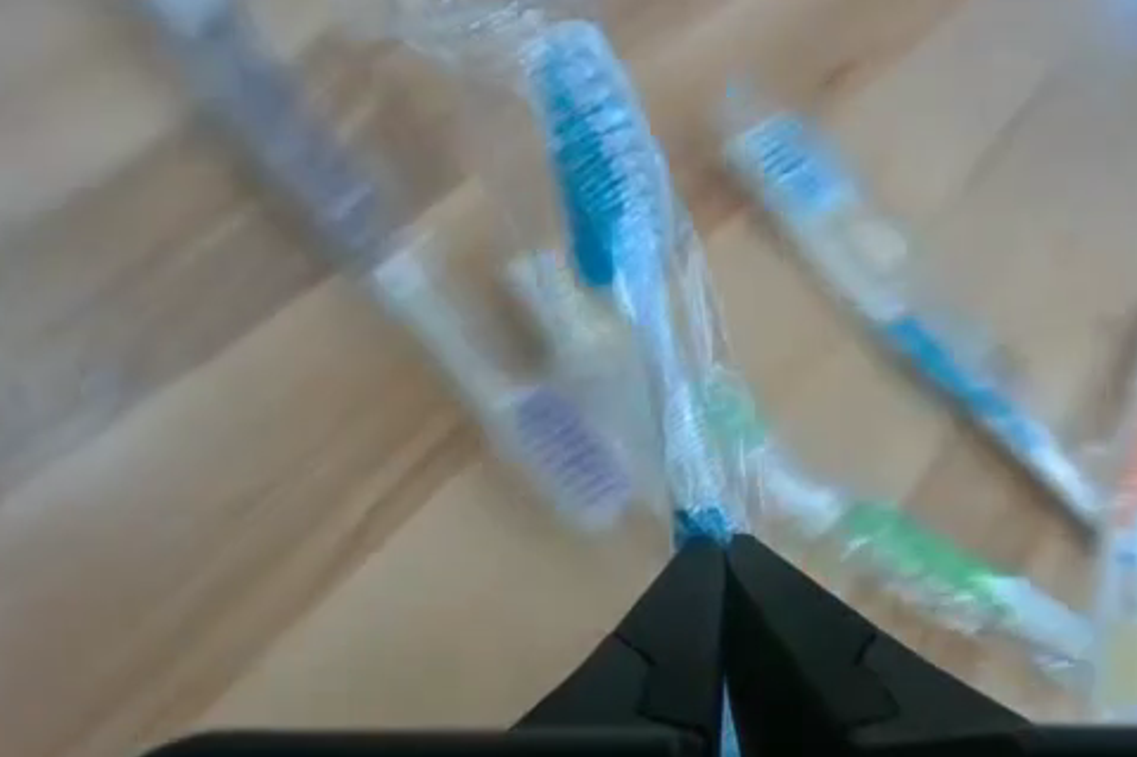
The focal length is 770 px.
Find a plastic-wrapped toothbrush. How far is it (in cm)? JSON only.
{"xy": [848, 236], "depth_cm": 21.7}
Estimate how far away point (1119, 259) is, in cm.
29.2
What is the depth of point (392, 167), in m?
0.154
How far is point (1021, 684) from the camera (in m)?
0.213
